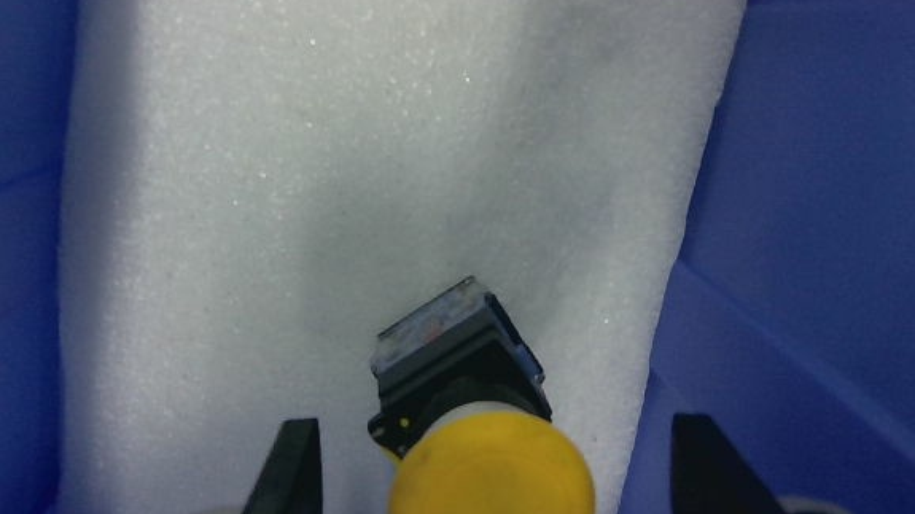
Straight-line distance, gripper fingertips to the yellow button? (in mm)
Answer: 26
